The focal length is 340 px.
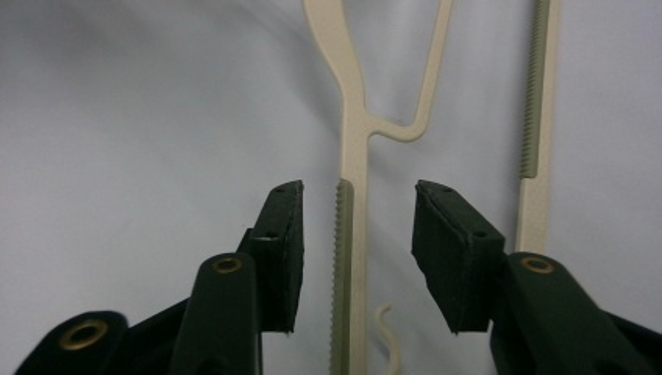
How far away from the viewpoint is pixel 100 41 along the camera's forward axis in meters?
0.18

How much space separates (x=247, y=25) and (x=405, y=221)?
133mm

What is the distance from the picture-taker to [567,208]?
140mm

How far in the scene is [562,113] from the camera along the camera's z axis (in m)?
0.15

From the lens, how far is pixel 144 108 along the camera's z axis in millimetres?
168

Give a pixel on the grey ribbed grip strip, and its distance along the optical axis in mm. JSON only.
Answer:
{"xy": [341, 264], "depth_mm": 126}

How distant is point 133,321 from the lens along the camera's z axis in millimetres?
135

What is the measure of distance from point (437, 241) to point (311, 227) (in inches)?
2.53

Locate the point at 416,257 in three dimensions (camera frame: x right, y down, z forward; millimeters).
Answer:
(26, 21, 103)

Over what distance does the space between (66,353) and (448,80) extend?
167mm

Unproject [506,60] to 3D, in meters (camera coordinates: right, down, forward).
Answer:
(0.087, -0.063, 0.165)

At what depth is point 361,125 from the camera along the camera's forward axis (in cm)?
15.5

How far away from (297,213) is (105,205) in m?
0.11

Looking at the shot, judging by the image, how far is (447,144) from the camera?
0.15m

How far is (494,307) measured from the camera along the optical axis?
7.3 cm

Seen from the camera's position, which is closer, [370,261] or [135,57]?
[370,261]

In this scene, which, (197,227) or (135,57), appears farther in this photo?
(135,57)

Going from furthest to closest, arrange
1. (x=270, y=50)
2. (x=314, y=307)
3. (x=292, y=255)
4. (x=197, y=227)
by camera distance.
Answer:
(x=270, y=50)
(x=197, y=227)
(x=314, y=307)
(x=292, y=255)
